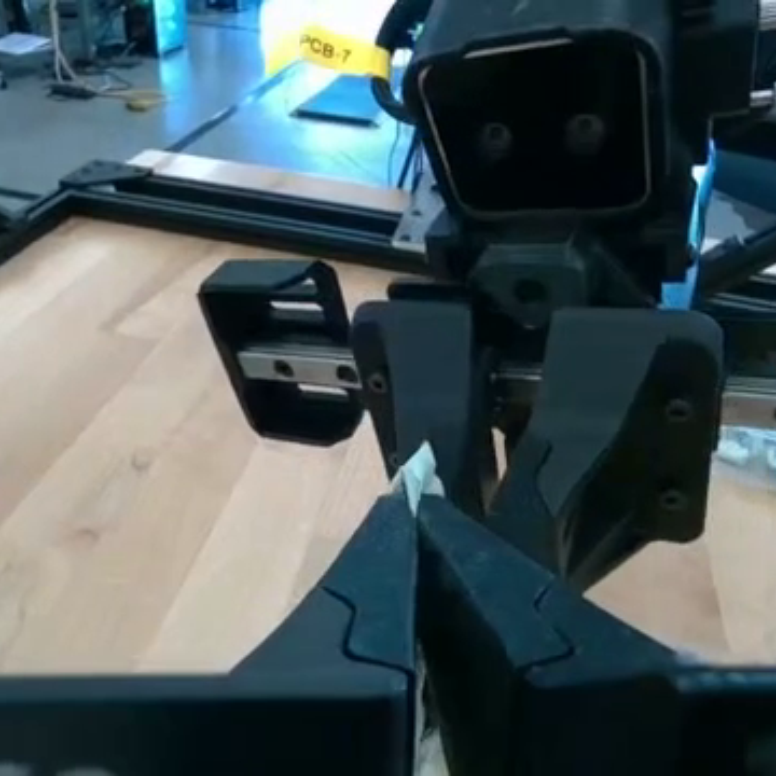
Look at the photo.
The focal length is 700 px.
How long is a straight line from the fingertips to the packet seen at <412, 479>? 1.0 centimeters
